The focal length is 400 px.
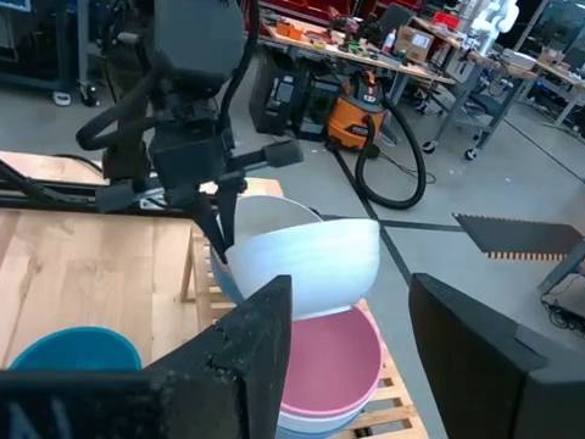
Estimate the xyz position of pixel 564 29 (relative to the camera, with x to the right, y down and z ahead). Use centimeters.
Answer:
(385.0, -267.9, 533.3)

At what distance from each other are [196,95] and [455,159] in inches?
155.83

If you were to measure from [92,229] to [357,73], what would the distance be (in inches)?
114.43

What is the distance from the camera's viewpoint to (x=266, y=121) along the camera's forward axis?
3.133m

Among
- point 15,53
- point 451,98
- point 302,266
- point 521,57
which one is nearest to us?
point 302,266

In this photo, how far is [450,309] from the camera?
8.0 centimetres

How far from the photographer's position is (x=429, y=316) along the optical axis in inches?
3.51

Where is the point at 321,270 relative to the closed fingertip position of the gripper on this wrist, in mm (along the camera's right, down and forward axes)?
(7, 21, 204)

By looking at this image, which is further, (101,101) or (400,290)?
(101,101)

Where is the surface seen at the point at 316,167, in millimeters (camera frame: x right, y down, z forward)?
(184, -391, 2973)

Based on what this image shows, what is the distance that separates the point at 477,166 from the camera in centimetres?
389.3

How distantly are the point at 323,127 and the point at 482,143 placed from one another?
1.826m

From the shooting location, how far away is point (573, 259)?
7.865 ft

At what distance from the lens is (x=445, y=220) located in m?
2.927

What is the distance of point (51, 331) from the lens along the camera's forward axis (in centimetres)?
61.0

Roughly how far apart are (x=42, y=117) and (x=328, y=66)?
2078mm

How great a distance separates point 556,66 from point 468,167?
329.4 centimetres

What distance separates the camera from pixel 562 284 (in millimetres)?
2625

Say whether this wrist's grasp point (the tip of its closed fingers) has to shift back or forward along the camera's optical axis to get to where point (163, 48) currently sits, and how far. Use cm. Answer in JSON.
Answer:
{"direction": "forward", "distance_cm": 15.4}

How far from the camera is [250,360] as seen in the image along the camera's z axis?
0.204 feet

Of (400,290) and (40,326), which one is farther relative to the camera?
(400,290)

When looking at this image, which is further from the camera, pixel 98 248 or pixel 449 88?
pixel 449 88

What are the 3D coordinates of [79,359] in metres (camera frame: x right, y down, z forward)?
(-0.300, 0.197, 0.565)

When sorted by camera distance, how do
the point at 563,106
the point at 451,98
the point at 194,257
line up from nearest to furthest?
the point at 194,257 → the point at 451,98 → the point at 563,106

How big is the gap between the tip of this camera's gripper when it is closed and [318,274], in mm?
205

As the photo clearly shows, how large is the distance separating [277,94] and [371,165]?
0.947 m

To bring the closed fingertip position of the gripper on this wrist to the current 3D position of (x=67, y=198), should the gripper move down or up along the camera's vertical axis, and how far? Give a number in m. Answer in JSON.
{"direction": "up", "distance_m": 0.062}
